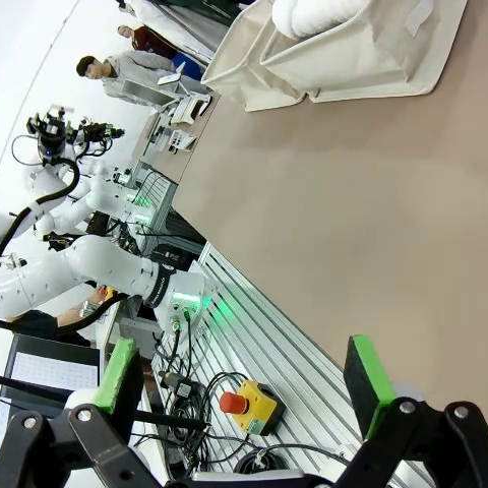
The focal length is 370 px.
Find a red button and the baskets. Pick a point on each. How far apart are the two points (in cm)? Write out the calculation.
Red button: at (230, 403), depth: about 60.0 cm
Baskets: at (351, 55), depth: about 38.0 cm
Gap in the image plane: about 51.4 cm
Depth gap = 60.0 - 38.0 = 22.0 cm
Total distance = sqrt(gap in the image plane^2 + depth gap^2) = sqrt(51.4^2 + 22.0^2) = 55.9 cm
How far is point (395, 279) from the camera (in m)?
0.344
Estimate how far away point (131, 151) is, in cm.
498.4
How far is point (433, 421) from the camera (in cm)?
9.3
